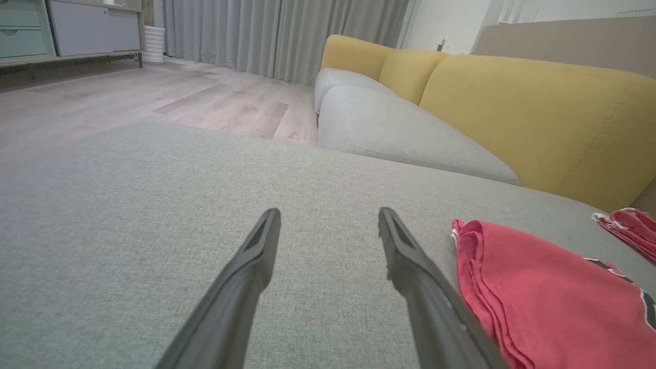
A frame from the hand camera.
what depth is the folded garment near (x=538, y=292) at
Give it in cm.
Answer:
19.6
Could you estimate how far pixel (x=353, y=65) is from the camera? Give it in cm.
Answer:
263.4
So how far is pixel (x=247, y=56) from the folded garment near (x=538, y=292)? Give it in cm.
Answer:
394.6
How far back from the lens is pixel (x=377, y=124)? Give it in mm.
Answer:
768
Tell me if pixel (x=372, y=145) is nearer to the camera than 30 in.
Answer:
yes
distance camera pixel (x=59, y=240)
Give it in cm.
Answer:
18.1
